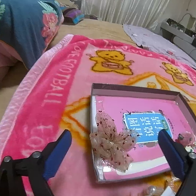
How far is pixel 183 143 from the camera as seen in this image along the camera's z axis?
21.1 cm

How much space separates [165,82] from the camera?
16.87 inches

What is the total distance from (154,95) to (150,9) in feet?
9.076

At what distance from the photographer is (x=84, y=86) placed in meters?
0.341

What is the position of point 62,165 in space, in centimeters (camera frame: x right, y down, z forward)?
(-6.8, 12.0, 17.8)

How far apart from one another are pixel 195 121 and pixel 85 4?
270.0 centimetres

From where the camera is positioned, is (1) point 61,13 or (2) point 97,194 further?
(1) point 61,13

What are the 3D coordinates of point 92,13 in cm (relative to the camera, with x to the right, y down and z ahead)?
(-19.1, -185.9, 206.0)

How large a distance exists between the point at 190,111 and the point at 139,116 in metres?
0.182

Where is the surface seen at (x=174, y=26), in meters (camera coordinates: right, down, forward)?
(1.801, -1.800, 1.980)

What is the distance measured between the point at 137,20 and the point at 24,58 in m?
2.732

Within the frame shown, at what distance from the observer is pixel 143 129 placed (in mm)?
251

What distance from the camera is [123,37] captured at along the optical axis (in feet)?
2.783

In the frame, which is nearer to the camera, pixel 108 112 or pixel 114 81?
pixel 108 112

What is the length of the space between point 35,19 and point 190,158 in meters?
0.454

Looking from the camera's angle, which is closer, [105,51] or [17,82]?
[17,82]

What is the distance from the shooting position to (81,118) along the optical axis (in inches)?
10.27

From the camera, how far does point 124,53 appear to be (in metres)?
0.556

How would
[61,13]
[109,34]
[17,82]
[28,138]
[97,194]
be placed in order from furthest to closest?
[109,34] > [61,13] > [17,82] > [28,138] > [97,194]

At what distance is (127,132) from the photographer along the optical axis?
22.0cm

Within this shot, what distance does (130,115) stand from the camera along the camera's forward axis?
282mm

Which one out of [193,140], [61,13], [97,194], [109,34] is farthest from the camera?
[109,34]

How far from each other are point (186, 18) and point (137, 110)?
131.24 inches
